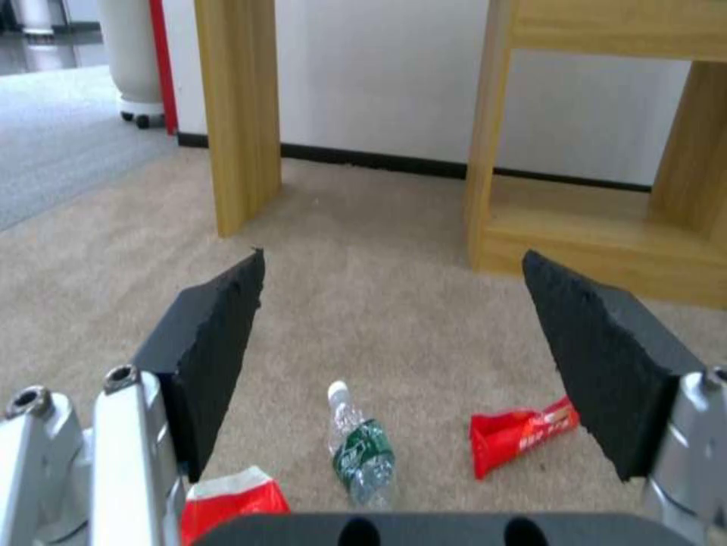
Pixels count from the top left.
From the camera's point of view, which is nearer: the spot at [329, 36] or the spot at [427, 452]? the spot at [427, 452]
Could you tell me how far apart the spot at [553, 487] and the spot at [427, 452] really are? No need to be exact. approximately 169 mm
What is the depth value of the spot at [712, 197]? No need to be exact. approximately 858 mm
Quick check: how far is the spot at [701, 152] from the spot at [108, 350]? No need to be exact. approximately 1354 mm
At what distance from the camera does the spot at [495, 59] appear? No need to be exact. approximately 823 mm
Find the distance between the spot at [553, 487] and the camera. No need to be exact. approximately 489 mm
